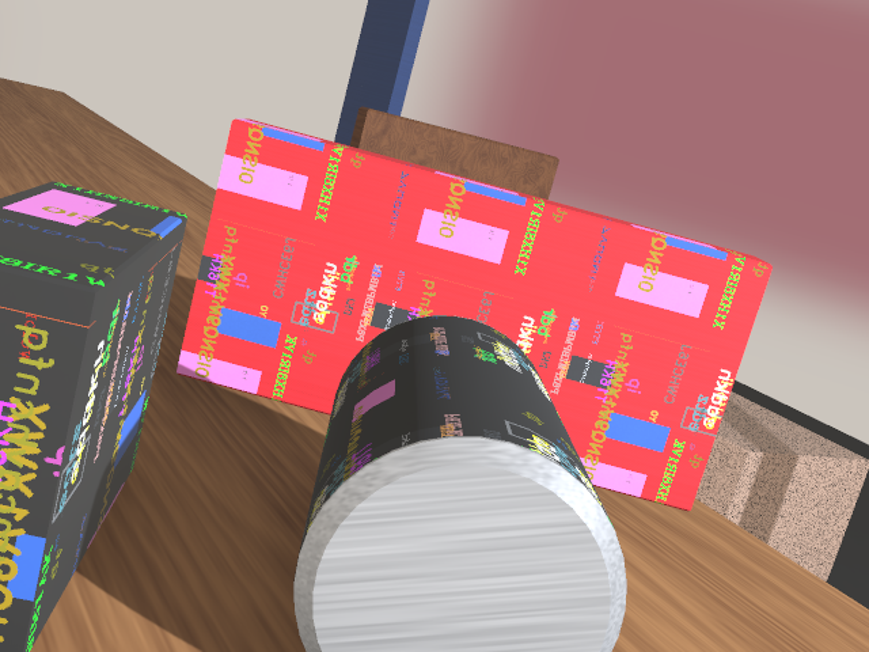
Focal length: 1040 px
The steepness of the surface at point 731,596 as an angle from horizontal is 0°.
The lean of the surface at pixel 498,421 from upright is 88°.
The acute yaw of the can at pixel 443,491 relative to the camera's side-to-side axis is 88°.
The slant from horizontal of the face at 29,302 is 90°.
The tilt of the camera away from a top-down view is 78°.
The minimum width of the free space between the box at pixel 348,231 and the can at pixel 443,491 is 0.073 m.
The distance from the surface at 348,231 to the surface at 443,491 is 0.204 m.
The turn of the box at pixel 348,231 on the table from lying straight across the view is 3°.
